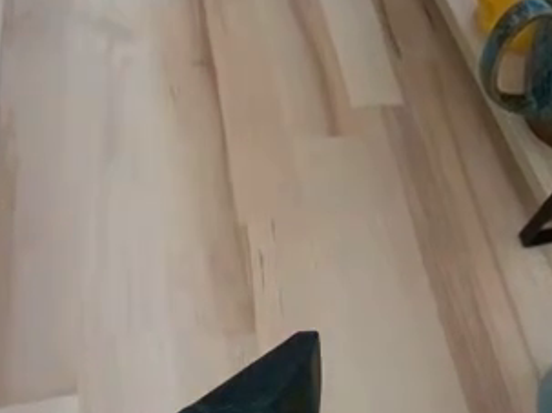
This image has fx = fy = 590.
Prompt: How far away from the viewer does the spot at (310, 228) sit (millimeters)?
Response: 381 mm

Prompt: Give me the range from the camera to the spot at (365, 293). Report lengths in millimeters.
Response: 357 mm

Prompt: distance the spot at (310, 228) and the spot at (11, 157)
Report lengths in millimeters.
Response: 186 mm

